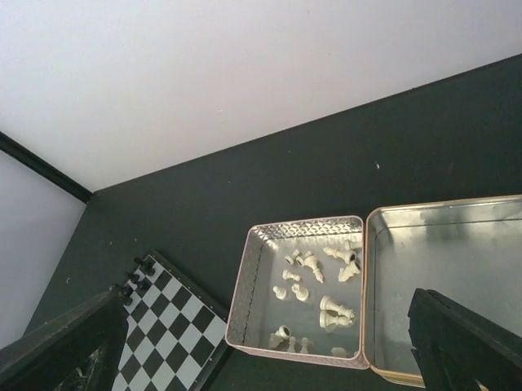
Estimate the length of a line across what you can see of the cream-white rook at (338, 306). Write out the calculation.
Physical size ≈ 4.1 cm
Opposite edges: (321, 301), (354, 312)
Size in the image = √((354 − 321)² + (312 − 301)²) = 35 px
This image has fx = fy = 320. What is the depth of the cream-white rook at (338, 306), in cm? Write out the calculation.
Depth = focal length × physical size / size in the image = 320 × 4.1 / 35 = 37.5 cm
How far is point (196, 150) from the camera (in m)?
0.776
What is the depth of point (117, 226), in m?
0.772
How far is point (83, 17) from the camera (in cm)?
53.3
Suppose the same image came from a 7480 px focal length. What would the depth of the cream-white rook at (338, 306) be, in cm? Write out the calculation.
Depth = focal length × physical size / size in the image = 7480 × 4.1 / 35 = 876.2 cm
